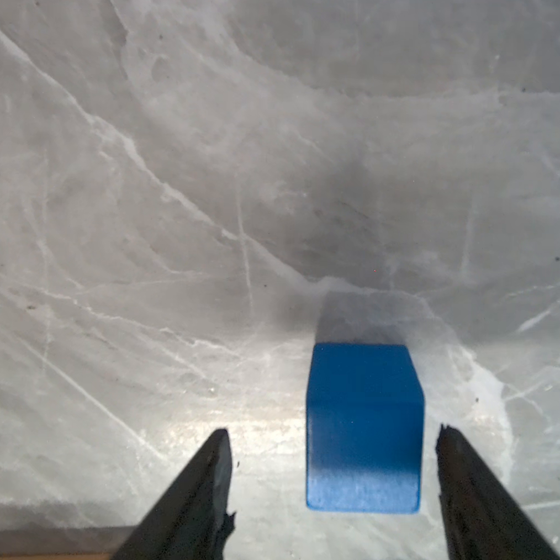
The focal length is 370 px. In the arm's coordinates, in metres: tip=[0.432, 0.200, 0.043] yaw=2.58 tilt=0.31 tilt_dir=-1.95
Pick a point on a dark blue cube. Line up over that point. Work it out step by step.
Dark blue cube: at (362, 432)
Spot straight below the gripper: (331, 448)
Offset right in the picture: about 0.008 m
Offset up in the picture: about 0.005 m
Picture right, in the arm's axes = (cos(yaw), sin(yaw)) = (cos(2.58), sin(2.58)) = (-0.846, 0.533)
Picture up, in the arm's axes = (-sin(yaw), cos(yaw)) = (-0.533, -0.846)
Move = offset right * picture right + offset up * picture up = 0.008 * (-0.846, 0.533) + 0.005 * (-0.533, -0.846) = (-0.009, 0.000) m
Goal = tip + move = (0.432, 0.200) + (-0.009, 0.000) = (0.423, 0.200) m
Length of the move = sqrt((-0.009)^2 + 0.000^2) = 0.009 m
Lined up before the move (within 0.02 m)? 0.009 < 0.02, so yes
